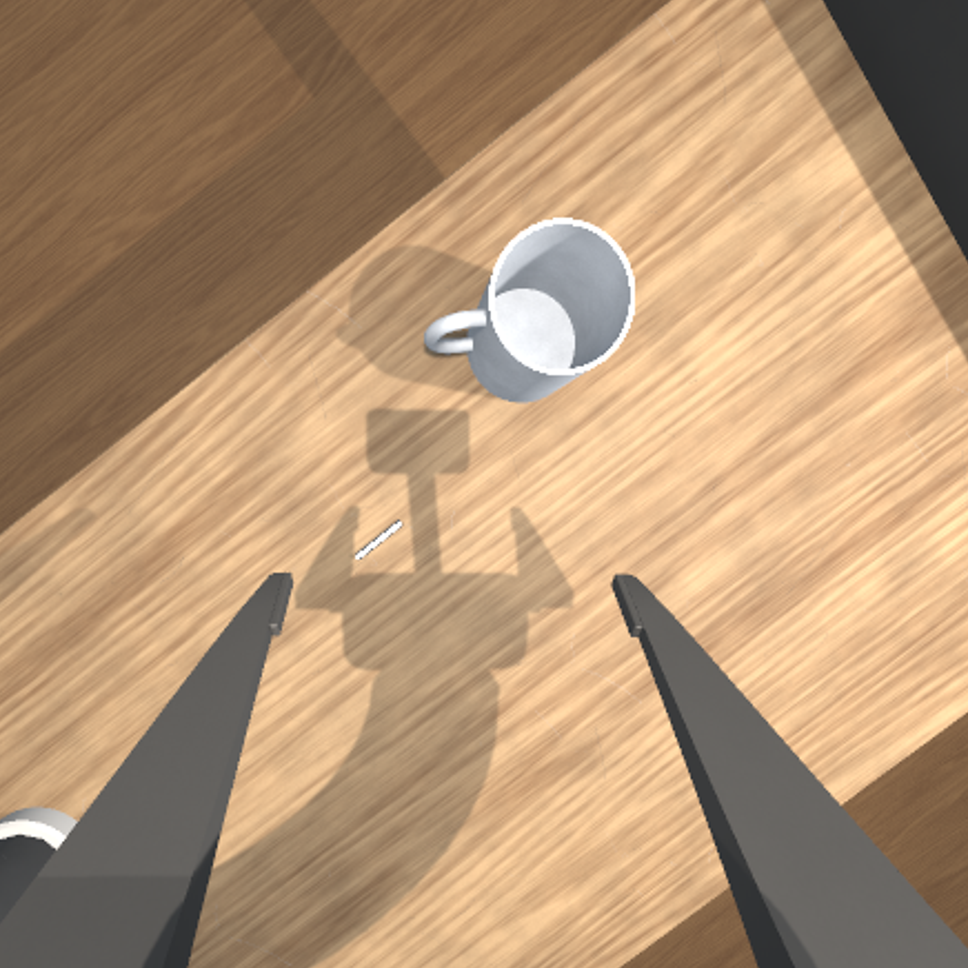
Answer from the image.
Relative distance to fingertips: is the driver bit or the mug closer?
the driver bit
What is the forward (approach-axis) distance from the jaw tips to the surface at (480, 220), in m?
0.349 meters
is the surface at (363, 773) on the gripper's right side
no
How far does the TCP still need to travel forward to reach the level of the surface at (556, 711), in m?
0.123 meters
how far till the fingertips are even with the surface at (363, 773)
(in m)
0.087 meters
